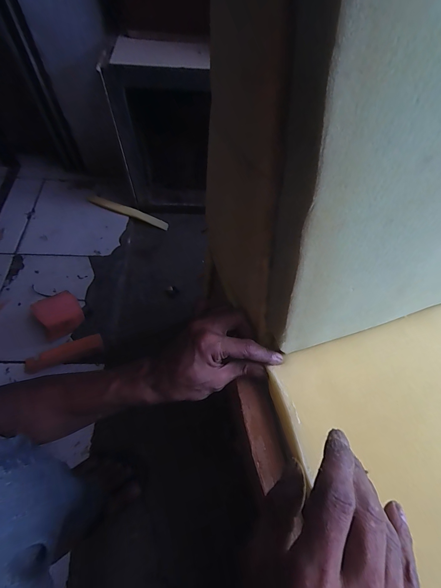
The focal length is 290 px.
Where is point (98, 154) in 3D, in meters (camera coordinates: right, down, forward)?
(-0.378, -0.432, 0.910)

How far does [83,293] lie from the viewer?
2.437ft

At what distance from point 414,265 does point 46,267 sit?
81.0 cm

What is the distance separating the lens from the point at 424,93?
17.1 cm

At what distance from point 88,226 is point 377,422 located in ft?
2.73

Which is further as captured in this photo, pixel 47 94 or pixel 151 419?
pixel 47 94

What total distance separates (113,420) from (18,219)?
2.022 feet

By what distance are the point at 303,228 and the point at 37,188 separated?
37.74 inches

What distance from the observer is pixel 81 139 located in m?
0.89

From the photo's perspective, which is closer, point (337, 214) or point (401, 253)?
point (337, 214)

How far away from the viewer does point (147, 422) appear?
63.7 centimetres

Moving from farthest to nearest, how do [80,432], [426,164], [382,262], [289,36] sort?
[80,432] > [382,262] > [426,164] > [289,36]

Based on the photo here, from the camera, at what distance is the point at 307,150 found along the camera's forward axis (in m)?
0.18

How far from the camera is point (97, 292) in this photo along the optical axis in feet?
2.47

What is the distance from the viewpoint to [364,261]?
257 millimetres

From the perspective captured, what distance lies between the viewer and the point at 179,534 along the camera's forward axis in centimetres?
54.1

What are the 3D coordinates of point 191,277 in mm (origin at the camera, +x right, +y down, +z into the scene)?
(-78, -44, 789)

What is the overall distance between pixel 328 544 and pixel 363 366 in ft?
0.68

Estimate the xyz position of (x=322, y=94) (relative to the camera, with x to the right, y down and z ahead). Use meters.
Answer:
(0.055, -0.107, 0.157)

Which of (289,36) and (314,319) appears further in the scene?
(314,319)

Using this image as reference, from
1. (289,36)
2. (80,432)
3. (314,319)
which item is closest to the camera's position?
(289,36)

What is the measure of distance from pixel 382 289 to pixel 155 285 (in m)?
0.60

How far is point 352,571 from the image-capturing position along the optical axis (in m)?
0.15
